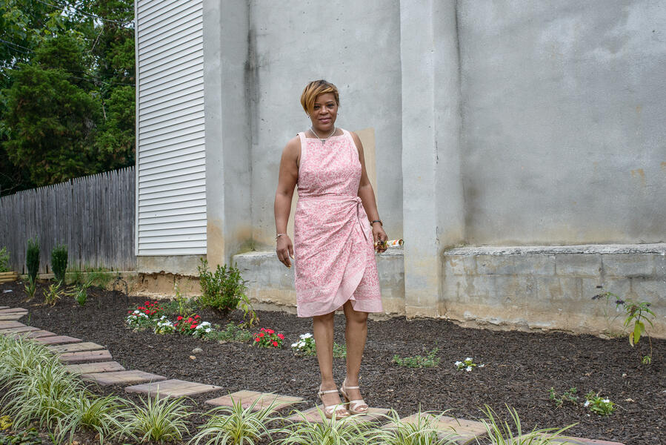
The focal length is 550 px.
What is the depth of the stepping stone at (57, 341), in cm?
463.9
